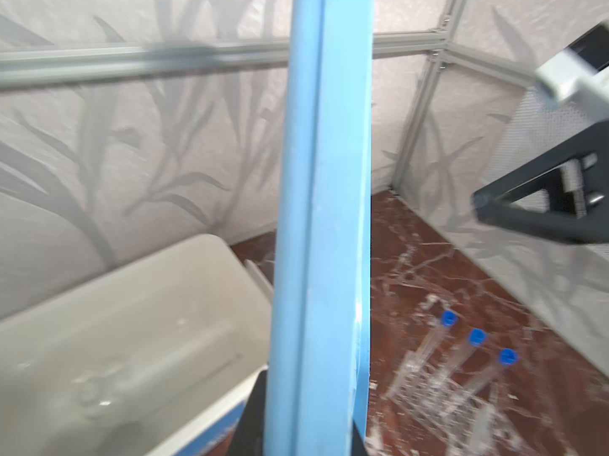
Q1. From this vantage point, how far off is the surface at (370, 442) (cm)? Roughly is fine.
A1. 43 cm

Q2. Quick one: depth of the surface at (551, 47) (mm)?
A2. 538 mm

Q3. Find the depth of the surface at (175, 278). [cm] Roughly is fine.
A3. 44 cm

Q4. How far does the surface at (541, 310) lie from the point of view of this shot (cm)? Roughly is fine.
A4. 68 cm

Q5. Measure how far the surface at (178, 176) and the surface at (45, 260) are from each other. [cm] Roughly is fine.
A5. 28 cm

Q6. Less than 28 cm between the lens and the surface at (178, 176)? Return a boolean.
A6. false

